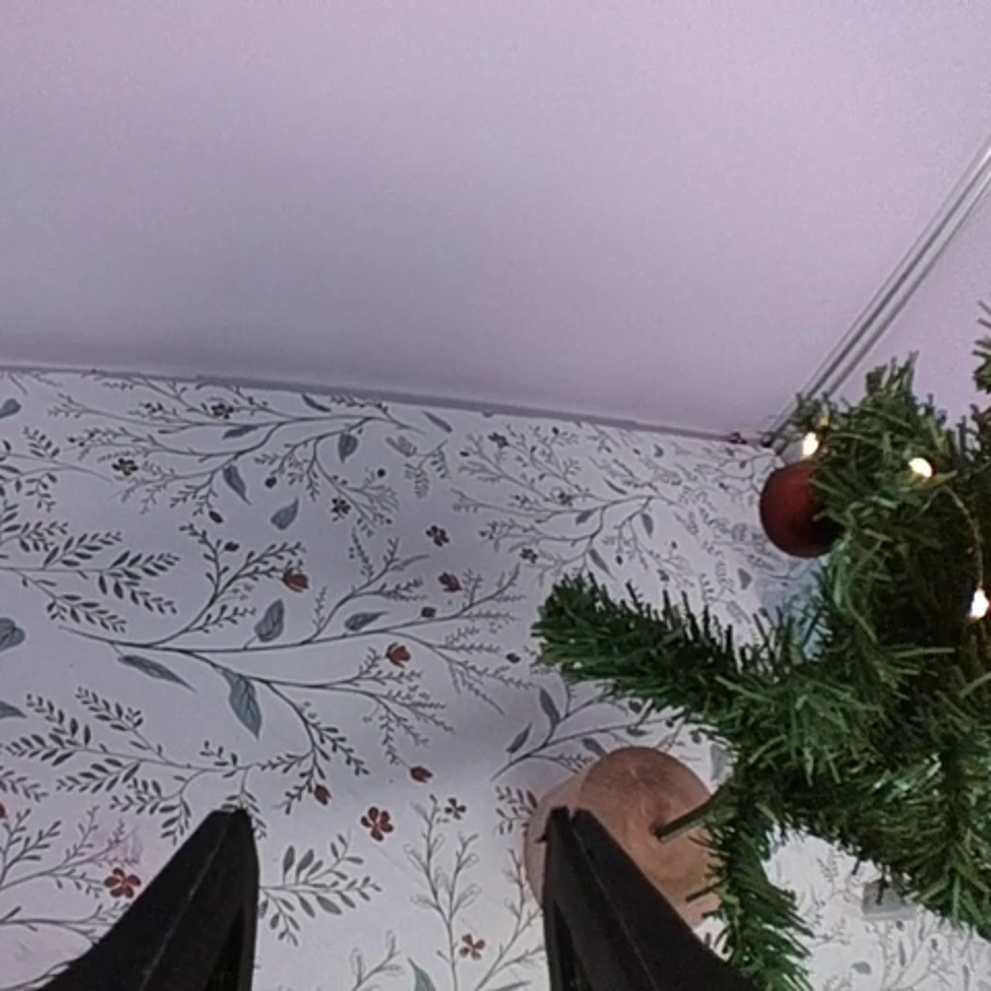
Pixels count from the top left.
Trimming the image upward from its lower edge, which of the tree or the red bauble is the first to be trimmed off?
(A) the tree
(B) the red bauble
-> A
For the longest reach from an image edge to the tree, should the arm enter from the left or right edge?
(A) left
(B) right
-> A
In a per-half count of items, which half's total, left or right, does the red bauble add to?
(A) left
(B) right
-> B
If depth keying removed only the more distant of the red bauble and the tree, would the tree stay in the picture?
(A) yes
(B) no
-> A
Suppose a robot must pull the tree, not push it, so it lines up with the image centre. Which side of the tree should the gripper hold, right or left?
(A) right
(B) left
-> B
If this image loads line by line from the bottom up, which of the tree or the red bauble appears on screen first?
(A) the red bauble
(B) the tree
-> B
